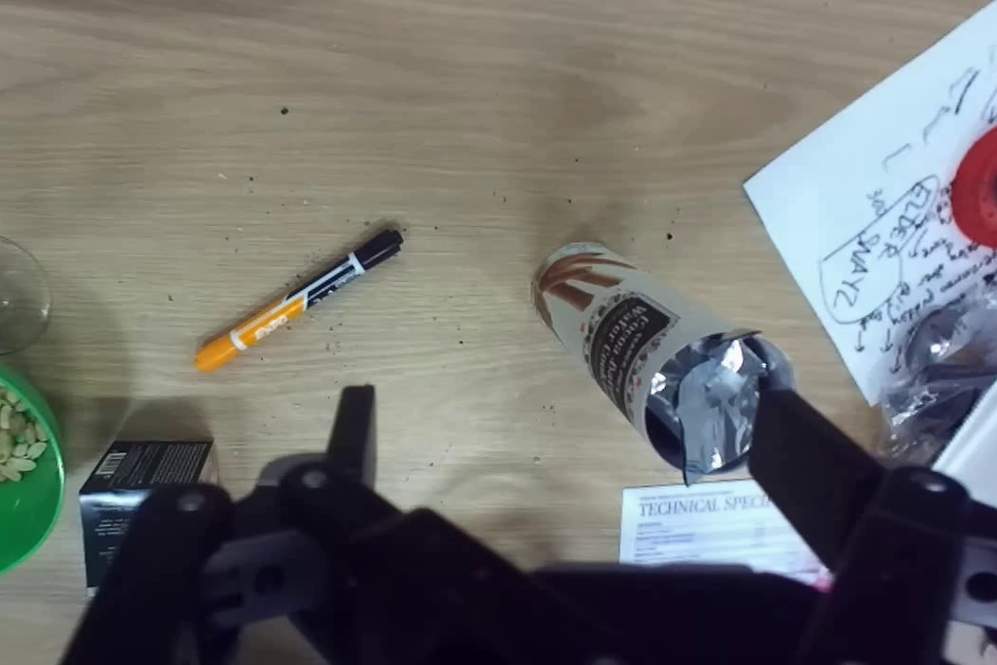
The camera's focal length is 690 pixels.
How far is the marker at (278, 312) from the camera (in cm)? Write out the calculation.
Physical size ≈ 15.8 cm
Edges: (196, 366), (400, 234)
Apparent size = √((400 - 196)² + (366 - 234)²) = 243 px
Depth = focal length × physical size / apparent size = 690 × 15.8 / 243 = 44.9 cm
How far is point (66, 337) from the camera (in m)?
0.454
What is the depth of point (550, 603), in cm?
7.7
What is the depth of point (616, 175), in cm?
45.2
